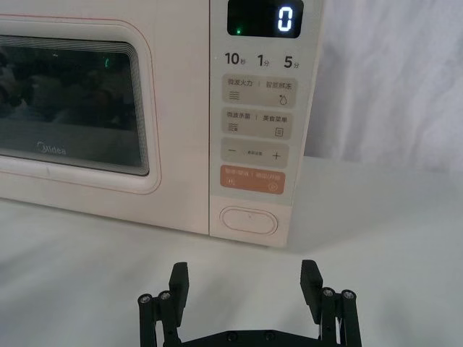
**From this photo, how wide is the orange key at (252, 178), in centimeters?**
2.1 centimeters

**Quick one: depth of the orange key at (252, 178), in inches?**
10.2 inches

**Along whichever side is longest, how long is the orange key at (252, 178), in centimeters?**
5.8 centimeters

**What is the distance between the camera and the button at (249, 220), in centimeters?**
28.0 centimeters

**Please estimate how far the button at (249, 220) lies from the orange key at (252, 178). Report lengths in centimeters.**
4.6 centimeters

